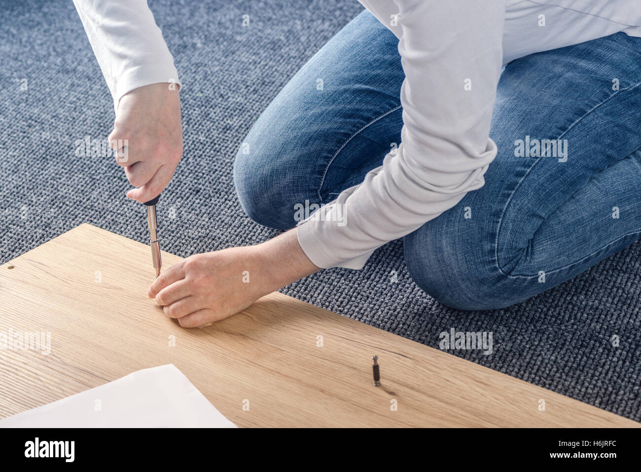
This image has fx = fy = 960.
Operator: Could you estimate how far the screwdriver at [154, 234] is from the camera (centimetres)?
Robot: 116.3 centimetres
